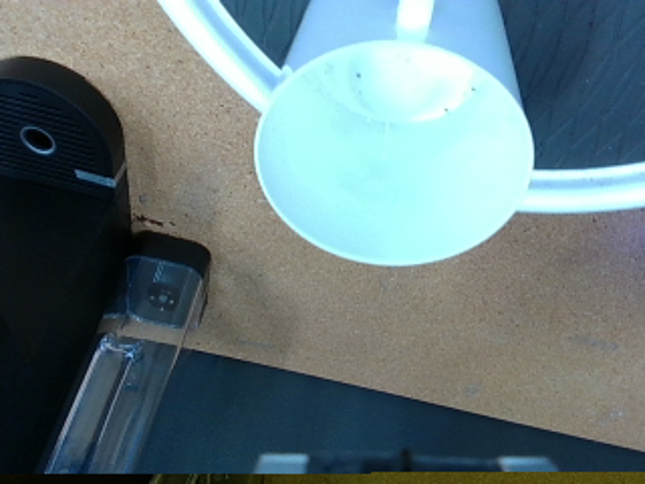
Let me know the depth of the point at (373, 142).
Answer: That's 22.3 centimeters.
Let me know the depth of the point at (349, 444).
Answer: That's 73.7 centimeters.
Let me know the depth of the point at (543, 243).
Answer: That's 53.9 centimeters.
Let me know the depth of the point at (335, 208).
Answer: That's 19.6 centimeters.
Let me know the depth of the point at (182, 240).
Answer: That's 60.6 centimeters.
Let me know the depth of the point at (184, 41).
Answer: That's 44.2 centimeters.
